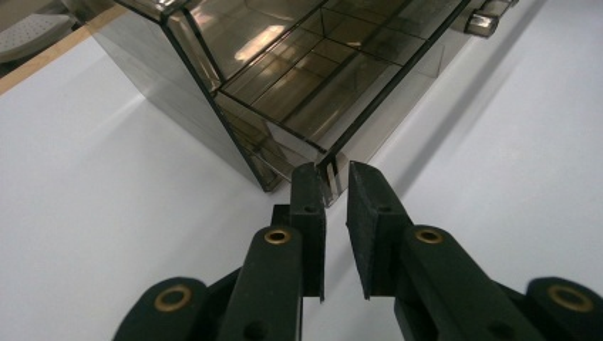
Question: Distance from camera to the point at (526, 188) minus distance to the point at (376, 216): what is it?
A: 2.3 centimeters
B: 4.1 centimeters
C: 1.2 centimeters
D: 7.4 centimeters
Answer: D

Question: What's the distance from my viewpoint to the point at (407, 182)?
A: 15.9 centimeters
B: 25.8 centimeters
Answer: A

Question: What's the z-distance of the point at (95, 104) from the camera?
A: 16.4 centimeters
B: 11.5 centimeters
C: 23.5 centimeters
Answer: C

Question: Give me the depth of the point at (137, 193).
A: 32.5 centimeters
B: 18.4 centimeters
Answer: B

Question: Estimate depth: the point at (377, 245).
A: 3.8 centimeters
B: 7.5 centimeters
C: 1.9 centimeters
D: 1.0 centimeters
Answer: B

Question: camera to the point at (86, 108) distance pls
A: 11.0 centimeters
B: 23.4 centimeters
C: 5.2 centimeters
Answer: B

